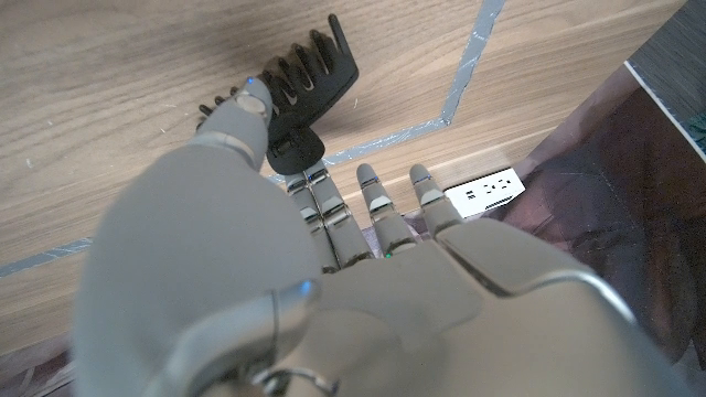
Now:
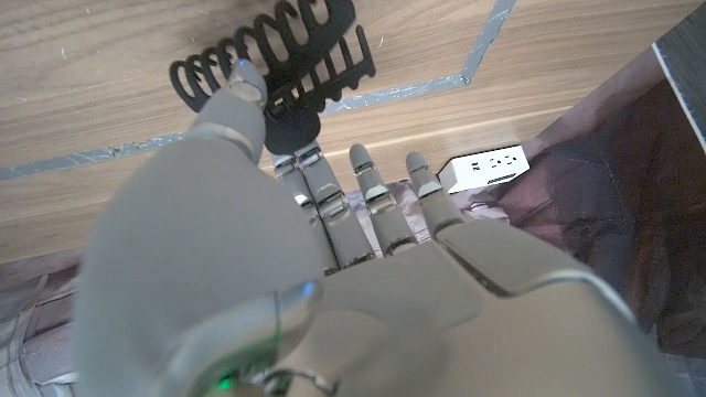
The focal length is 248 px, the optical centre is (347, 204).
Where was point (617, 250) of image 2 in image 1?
[632, 262]
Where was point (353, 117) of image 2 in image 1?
[340, 170]
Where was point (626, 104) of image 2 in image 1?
[607, 114]
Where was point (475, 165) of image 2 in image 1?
[470, 194]
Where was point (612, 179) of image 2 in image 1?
[611, 188]
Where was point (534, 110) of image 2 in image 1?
[519, 136]
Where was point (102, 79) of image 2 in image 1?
[72, 180]
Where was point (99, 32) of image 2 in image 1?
[64, 140]
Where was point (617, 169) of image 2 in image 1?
[613, 177]
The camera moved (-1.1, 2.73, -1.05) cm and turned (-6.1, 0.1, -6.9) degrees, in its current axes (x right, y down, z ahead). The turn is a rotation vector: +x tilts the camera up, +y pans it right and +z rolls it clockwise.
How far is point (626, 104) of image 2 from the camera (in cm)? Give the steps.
Match in image 1: (607, 114)
Lens distortion: small, but non-square pixels can throw off triangulation
Depth ≈ 47.5 cm
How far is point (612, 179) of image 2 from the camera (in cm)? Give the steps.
Match in image 1: (611, 188)
Lens distortion: small
Corrected for the turn = (611, 188) rotated by (6.1, -0.1, 6.9) degrees = (613, 193)
Shift in y = 193 − 179 = 14 px
Pixels from centre = 193 − 204 = -11 px
Depth = (focal length × move down − pixels from centre × move ahead) ÷ shift = (248 × 2.73 − (-11) × (-1.05)) ÷ 14 = (677.04 − 11.55) ÷ 14 = 665.49 ÷ 14 = 47.5 cm
